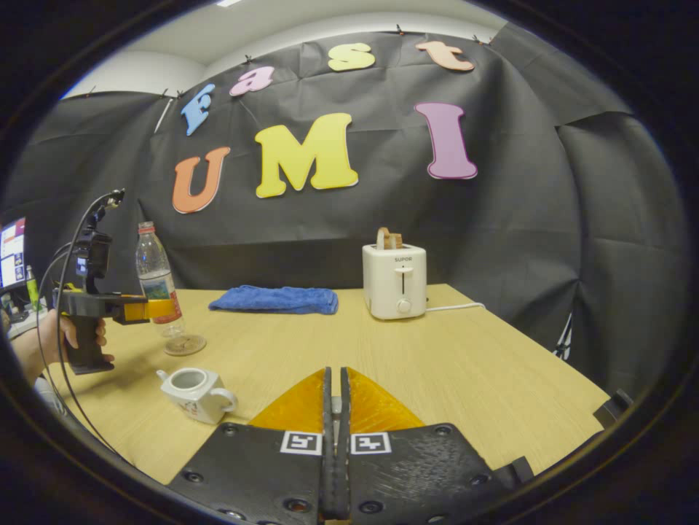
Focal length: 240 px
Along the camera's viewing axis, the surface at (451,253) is 26.3 inches out.
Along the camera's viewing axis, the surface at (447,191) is 24.0 inches out.
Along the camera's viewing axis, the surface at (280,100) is 26.5 inches out.
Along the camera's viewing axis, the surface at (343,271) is 28.7 inches out.
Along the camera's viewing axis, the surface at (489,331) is 14.7 inches out.
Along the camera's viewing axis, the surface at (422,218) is 25.7 inches out.
